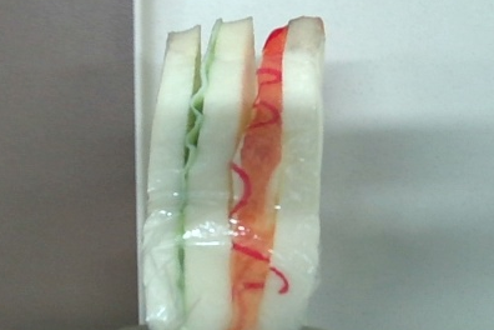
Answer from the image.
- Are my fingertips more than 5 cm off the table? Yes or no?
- yes
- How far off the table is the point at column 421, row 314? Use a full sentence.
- Relative to the table, the height of the point at column 421, row 314 is 0.0 cm.
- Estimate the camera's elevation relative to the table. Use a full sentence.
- The camera is 23.8 cm above the table.
